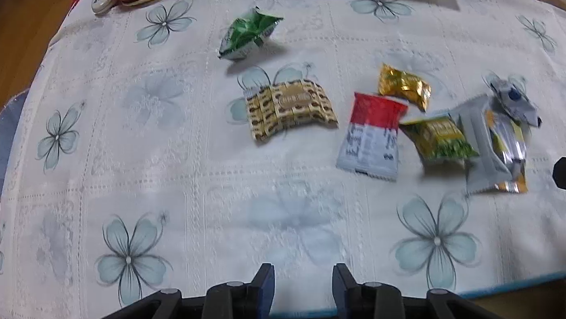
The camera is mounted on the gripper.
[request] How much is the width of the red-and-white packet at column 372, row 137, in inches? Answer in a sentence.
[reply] Side to side, the width of the red-and-white packet at column 372, row 137 is about 1.6 in.
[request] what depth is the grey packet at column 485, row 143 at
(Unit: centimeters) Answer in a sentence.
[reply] The distance from the camera to the grey packet at column 485, row 143 is 21.3 cm.
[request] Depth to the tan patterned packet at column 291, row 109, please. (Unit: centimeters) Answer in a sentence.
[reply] The camera is separated from the tan patterned packet at column 291, row 109 by 22.9 cm.
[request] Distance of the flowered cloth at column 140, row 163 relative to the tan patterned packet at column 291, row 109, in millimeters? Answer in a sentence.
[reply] As the crow flies, the tan patterned packet at column 291, row 109 to the flowered cloth at column 140, row 163 is 143 mm.
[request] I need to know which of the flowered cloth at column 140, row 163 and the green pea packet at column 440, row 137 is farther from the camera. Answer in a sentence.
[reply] Between the flowered cloth at column 140, row 163 and the green pea packet at column 440, row 137, the more distant from the lens is the flowered cloth.
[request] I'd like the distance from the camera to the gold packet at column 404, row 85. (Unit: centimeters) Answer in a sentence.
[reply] The z-distance from the camera to the gold packet at column 404, row 85 is 23.7 cm.
